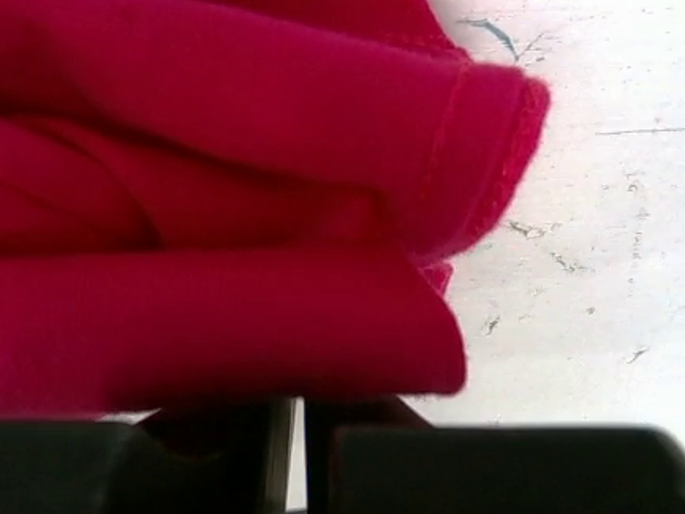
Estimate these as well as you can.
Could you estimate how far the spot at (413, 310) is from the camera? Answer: 84 mm
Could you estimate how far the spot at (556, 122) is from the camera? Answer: 118 mm
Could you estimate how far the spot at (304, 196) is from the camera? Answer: 96 mm
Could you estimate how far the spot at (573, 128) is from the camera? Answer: 119 mm
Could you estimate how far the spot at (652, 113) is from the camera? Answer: 119 mm
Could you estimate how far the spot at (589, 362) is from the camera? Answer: 182 mm
